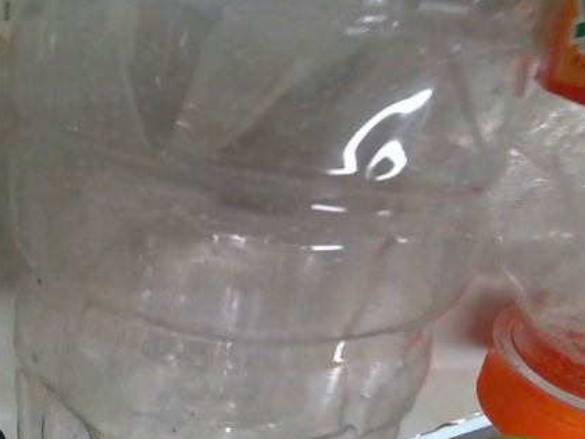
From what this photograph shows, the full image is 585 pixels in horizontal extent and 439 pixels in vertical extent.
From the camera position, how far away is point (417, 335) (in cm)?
13.4

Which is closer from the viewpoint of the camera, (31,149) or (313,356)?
(31,149)

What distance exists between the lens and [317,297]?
0.390ft

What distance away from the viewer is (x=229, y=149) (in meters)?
0.11

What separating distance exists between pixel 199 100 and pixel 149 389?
0.06m

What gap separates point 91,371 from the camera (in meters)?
0.11

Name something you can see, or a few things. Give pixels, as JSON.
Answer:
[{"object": "clear bottle", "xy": [223, 381]}]

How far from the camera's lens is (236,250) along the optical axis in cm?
11.2

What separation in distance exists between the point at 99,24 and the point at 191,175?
0.105ft

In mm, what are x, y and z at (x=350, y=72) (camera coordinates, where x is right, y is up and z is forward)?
(11, 28, 108)

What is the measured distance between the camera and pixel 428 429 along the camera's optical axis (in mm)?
150

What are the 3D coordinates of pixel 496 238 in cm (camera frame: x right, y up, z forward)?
(4.5, -0.4, 12.7)

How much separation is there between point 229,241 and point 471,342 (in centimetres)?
6.8

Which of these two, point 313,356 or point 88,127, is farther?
point 313,356

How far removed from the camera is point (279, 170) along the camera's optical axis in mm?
112

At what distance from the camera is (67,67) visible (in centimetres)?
9.9
